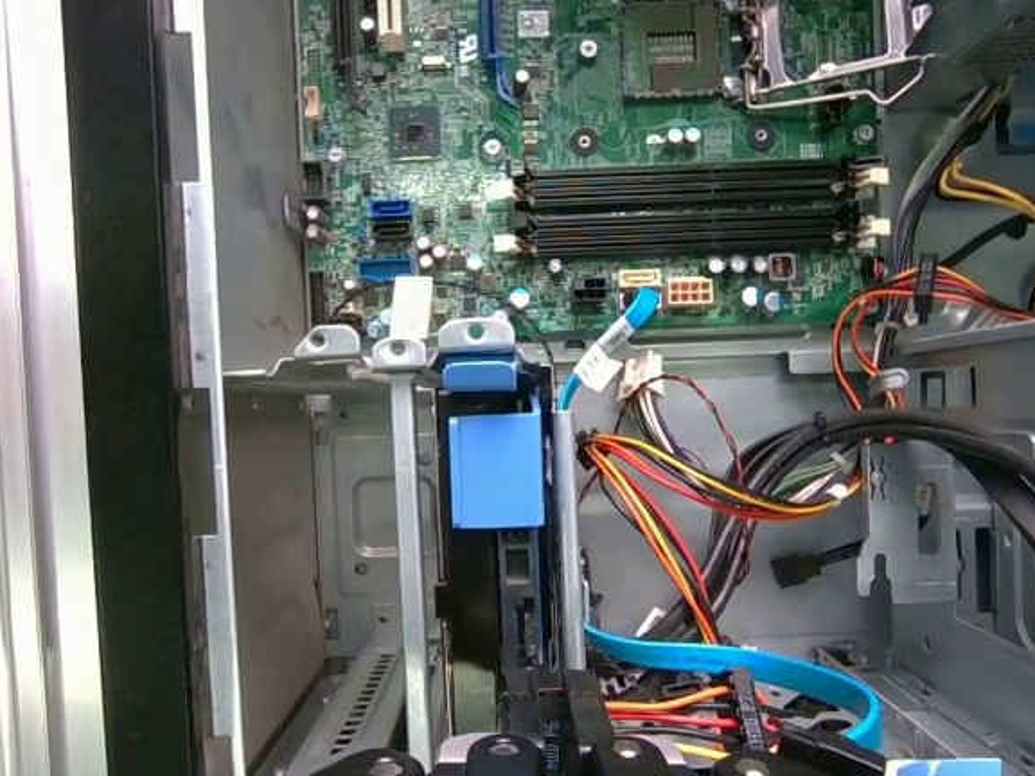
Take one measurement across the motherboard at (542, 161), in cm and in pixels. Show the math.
Physical span ≈ 23.6 cm
Edges: (304, 161), (872, 161)
Apparent span = 872 − 304 = 568 px
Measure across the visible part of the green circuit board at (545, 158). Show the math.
Physical span ≈ 22.6 cm
Edges: (304, 158), (836, 158)
Apparent span = 836 − 304 = 532 px
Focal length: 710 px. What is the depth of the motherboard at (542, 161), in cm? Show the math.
Depth = focal length × physical span / apparent span = 710 × 23.6 / 568 = 29.5 cm
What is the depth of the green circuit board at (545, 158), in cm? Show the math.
Depth = focal length × physical span / apparent span = 710 × 22.6 / 532 = 30.2 cm
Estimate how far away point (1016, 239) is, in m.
0.313
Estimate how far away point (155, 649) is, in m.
0.150
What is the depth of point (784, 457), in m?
0.270
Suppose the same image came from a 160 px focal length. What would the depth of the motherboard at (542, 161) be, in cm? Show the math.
Depth = focal length × physical span / apparent span = 160 × 23.6 / 568 = 6.6 cm
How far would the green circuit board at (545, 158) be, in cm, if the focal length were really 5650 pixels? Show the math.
Depth = focal length × physical span / apparent span = 5650 × 22.6 / 532 = 240.0 cm
